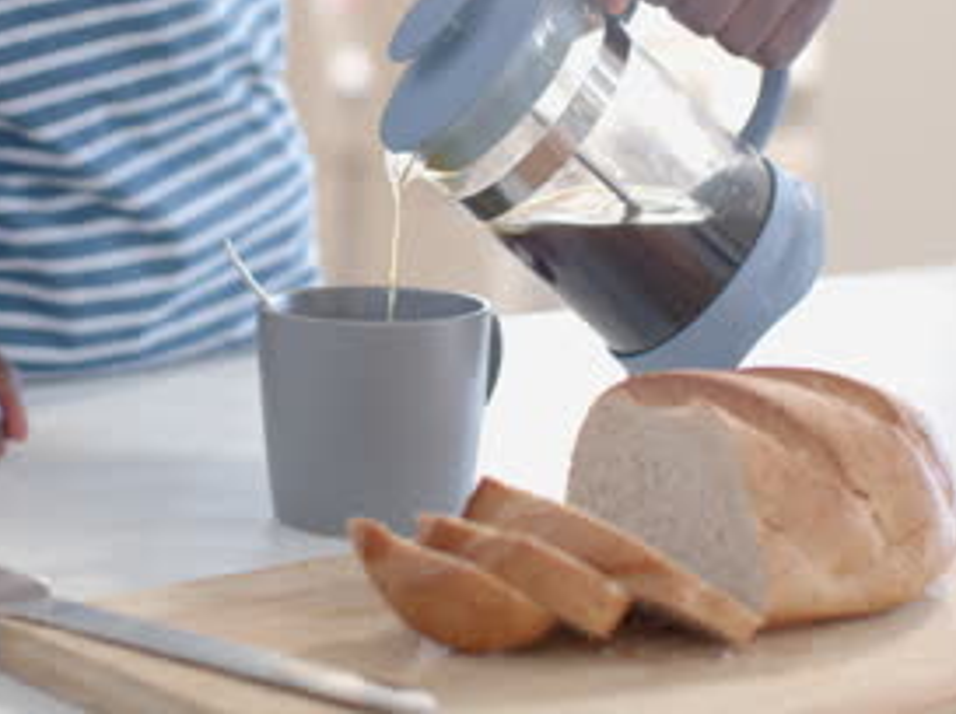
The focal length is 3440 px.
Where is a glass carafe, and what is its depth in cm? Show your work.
Pixel: (600, 166)
Edge pixels: (414, 5), (775, 316)
Apparent span = sqrt((775 - 414)^2 + (316 - 5)^2) = 476 px
Real span ≈ 20.4 cm
Depth = focal length * real span / apparent span = 3440 * 20.4 / 476 = 147.4 cm
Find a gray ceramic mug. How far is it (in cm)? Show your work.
Pixel: (372, 404)
Edge pixels: (292, 523), (446, 292)
Apparent span = sqrt((446 - 292)^2 + (523 - 292)^2) = 278 px
Real span ≈ 11.6 cm
Depth = focal length * real span / apparent span = 3440 * 11.6 / 278 = 143.5 cm
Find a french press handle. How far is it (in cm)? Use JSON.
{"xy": [768, 82], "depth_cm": 159.2}
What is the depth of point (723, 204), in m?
1.50
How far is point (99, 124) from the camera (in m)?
1.74
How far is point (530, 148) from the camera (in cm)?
141.6
